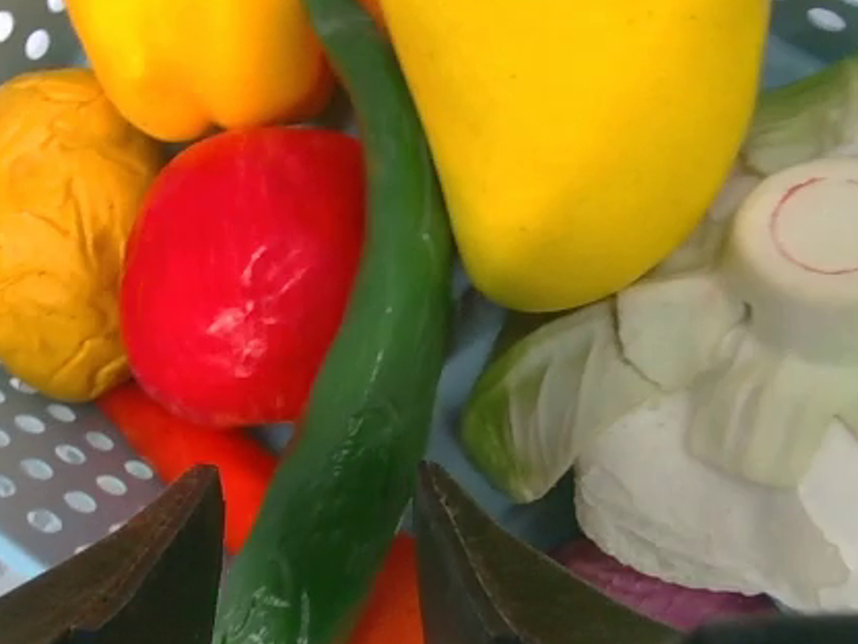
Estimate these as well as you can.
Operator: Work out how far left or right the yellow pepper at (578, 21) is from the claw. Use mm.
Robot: 39 mm right
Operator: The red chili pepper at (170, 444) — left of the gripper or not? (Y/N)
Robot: Y
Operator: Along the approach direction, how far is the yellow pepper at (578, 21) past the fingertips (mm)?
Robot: 32 mm
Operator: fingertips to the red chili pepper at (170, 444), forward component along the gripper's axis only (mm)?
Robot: 50 mm
